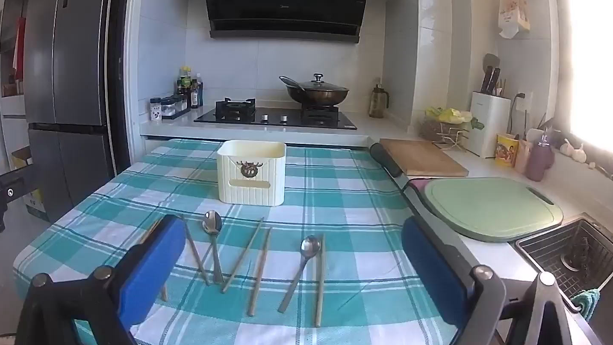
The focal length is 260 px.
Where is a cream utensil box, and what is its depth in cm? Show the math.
Position in the image: (250, 167)
Opposite edges: (217, 171), (284, 174)
Apparent size = sqrt((284 - 217)**2 + (174 - 171)**2) = 67 px
True size ~ 15.7 cm
Distance = focal length * true size / apparent size = 260 * 15.7 / 67 = 60.9 cm
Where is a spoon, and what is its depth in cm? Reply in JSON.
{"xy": [309, 245], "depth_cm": 45.6}
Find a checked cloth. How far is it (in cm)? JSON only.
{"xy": [383, 335], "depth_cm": 26.9}
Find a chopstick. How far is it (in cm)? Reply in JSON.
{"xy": [243, 254], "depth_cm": 44.3}
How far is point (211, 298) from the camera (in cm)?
32.9
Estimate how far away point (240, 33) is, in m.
1.43
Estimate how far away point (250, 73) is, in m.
1.58
